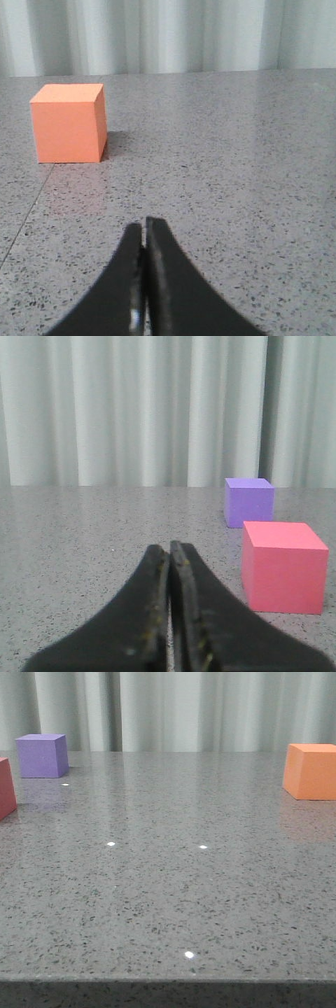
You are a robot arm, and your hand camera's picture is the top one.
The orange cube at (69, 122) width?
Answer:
74 mm.
